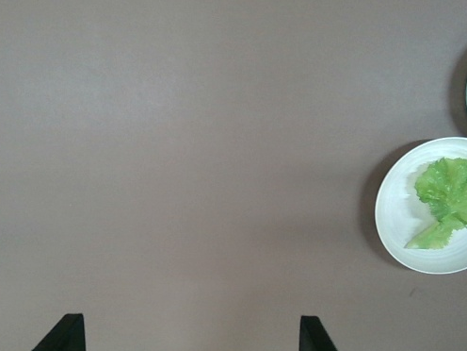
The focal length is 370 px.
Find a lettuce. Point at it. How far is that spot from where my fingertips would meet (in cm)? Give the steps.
Where the fingertips would meet: at (191, 336), depth ≈ 16.4 cm
Lettuce: at (451, 187), depth ≈ 58.7 cm
Forward = object depth − fingertip depth = 58.7 − 16.4 = 42.3 cm
Right of the fingertips ≈ 39.4 cm
Down from the fingertips ≈ -8.0 cm
Distance = √(forward² + right² + down²) = √(42.3² + 39.4² + (-8.0)²) = 58.4 cm
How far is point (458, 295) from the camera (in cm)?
64.0
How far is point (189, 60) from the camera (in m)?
0.580
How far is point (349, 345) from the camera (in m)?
0.665
